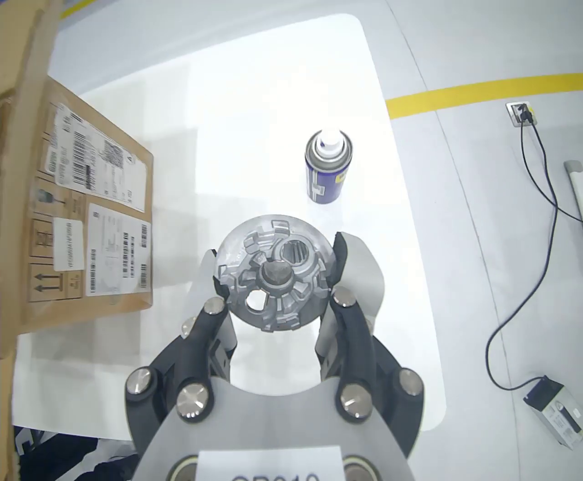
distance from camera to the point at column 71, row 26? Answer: Depth: 53.0 inches.
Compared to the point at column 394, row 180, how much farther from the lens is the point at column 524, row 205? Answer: The gap is 20.7 inches.
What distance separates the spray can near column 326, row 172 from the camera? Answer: That's 8.0 inches.
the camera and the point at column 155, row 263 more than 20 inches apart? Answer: nope
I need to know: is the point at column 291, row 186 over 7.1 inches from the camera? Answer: yep
